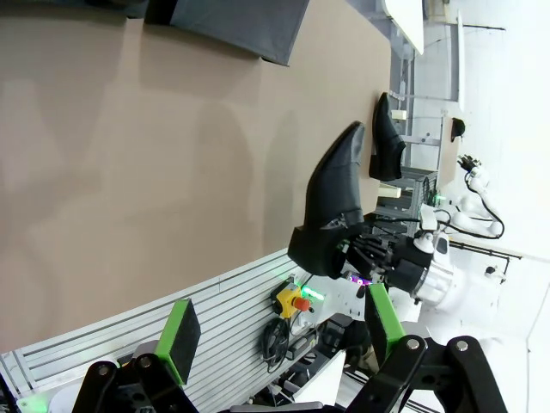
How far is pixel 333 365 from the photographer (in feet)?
3.925

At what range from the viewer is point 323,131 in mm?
680

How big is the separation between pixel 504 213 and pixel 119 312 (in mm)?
4156

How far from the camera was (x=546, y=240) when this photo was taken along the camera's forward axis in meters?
2.799

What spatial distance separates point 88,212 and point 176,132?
0.508 feet

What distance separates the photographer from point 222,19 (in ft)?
1.053

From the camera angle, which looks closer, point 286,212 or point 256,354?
point 286,212

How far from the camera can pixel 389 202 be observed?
289.1 cm

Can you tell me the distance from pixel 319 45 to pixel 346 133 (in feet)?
0.839

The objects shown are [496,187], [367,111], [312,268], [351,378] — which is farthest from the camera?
[496,187]

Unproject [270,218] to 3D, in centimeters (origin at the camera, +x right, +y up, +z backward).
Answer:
(-1.1, -1.4, -59.5)

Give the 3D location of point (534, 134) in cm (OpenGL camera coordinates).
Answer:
(315.6, 94.0, -279.5)

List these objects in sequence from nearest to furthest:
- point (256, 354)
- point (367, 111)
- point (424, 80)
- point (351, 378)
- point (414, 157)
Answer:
point (367, 111) < point (256, 354) < point (351, 378) < point (424, 80) < point (414, 157)

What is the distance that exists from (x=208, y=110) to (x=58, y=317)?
34.3 cm

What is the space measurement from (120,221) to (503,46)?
457.0cm

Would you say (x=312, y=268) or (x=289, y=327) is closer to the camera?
(x=312, y=268)

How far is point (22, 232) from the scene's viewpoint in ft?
0.837

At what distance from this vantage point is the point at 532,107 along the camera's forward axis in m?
2.766

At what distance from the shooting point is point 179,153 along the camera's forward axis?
405mm

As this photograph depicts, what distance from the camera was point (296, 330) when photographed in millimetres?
1038

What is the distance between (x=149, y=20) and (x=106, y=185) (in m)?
0.207

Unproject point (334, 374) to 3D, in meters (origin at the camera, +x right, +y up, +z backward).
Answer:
(0.260, -0.723, -1.249)

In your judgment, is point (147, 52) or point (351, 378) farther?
point (351, 378)
